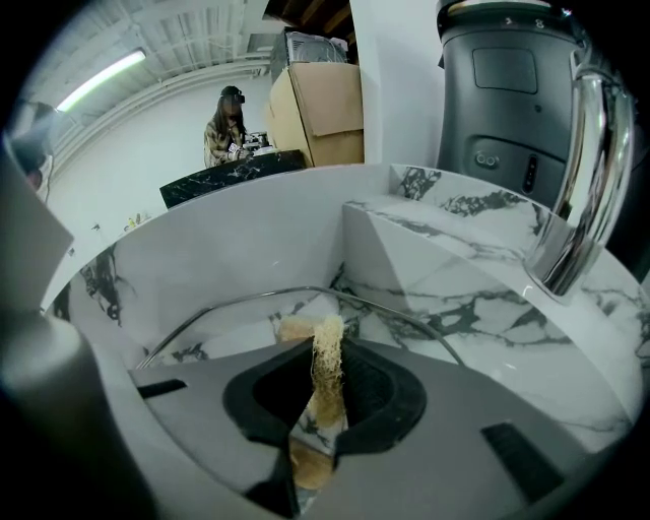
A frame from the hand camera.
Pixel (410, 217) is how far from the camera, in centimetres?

About 12.7 cm.

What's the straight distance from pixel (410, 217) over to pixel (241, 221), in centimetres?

About 15.4 cm.

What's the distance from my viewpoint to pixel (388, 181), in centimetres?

About 18.7 cm.

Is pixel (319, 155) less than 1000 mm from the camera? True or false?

True.

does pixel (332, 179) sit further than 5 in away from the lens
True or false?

True.

